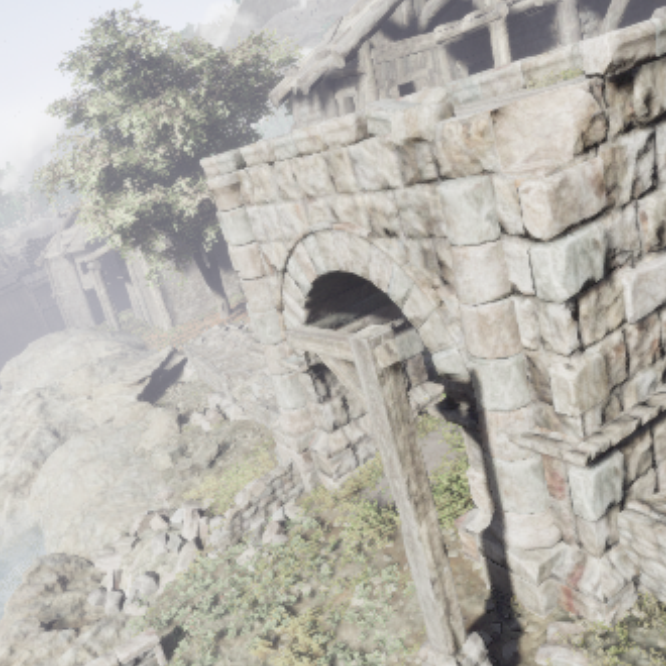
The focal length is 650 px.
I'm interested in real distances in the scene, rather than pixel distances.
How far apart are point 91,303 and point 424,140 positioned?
44955 mm

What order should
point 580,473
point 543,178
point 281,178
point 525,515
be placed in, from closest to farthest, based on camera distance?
1. point 543,178
2. point 580,473
3. point 525,515
4. point 281,178

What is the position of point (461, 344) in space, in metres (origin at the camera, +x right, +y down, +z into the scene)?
(1.49, 0.16, 7.82)

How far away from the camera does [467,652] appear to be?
6.64m

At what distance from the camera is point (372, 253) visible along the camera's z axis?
28.4 feet

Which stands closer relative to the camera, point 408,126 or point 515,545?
point 408,126

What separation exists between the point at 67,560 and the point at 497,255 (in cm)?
1230

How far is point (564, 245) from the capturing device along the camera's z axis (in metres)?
6.30

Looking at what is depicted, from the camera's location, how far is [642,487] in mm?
7678

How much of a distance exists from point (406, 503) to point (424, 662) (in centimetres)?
214

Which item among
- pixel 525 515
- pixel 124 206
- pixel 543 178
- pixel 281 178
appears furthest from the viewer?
pixel 124 206

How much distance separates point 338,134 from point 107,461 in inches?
527

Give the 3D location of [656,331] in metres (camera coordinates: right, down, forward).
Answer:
(3.51, 0.02, 7.41)

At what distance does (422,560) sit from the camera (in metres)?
6.25

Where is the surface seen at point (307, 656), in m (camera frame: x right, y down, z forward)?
(-0.39, 4.78, 9.20)

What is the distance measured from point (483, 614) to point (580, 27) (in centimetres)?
1602

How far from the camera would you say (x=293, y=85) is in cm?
2186

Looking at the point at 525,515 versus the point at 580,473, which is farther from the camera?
the point at 525,515

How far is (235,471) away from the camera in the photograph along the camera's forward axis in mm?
14175

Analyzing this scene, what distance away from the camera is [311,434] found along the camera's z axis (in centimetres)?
1241

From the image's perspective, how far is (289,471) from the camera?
12.5 meters

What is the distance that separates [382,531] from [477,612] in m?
2.38

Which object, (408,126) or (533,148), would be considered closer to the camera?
(533,148)
